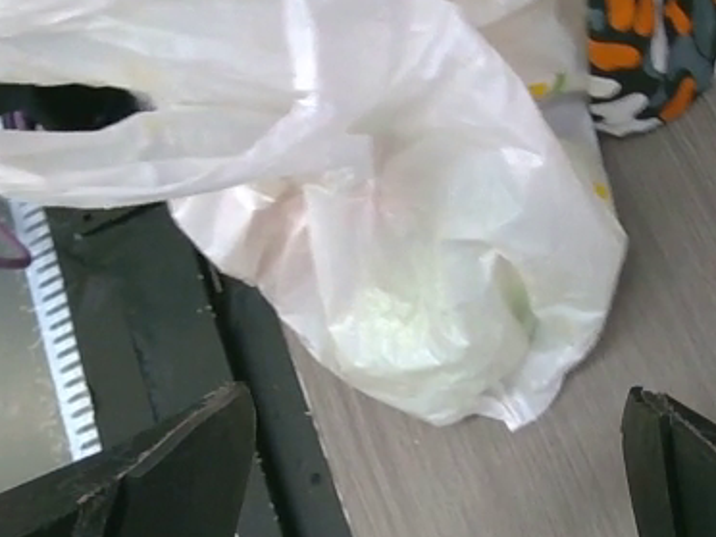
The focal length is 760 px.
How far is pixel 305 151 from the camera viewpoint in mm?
249

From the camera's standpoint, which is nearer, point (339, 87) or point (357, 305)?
point (339, 87)

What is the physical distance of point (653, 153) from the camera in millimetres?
438

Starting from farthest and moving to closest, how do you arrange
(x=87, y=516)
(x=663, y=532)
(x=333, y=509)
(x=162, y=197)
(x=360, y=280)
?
(x=333, y=509) > (x=360, y=280) > (x=162, y=197) > (x=663, y=532) > (x=87, y=516)

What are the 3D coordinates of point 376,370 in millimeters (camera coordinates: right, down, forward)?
(10, 52, 382)

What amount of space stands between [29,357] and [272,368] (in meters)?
0.184

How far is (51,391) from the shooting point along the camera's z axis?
1.784 feet

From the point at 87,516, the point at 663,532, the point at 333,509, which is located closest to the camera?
the point at 87,516

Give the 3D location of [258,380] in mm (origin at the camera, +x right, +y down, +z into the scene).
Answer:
(-63, 73, 500)

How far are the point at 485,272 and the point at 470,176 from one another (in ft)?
0.157

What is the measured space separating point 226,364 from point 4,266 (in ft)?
0.635

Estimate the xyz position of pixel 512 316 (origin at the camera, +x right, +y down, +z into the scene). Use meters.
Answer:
(0.076, 0.024, 0.364)

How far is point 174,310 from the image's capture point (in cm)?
52.4

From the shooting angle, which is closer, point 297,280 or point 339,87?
point 339,87

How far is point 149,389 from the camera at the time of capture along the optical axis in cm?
51.6

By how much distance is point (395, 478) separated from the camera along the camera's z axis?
1.469ft

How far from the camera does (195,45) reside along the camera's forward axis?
0.230 m

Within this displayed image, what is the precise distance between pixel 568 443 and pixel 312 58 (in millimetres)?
279

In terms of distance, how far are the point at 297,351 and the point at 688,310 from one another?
0.241 m

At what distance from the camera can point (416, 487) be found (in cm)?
44.2

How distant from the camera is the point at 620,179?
44.1cm

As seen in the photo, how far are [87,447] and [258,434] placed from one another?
12.1 cm

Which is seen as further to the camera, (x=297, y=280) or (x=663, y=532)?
(x=297, y=280)
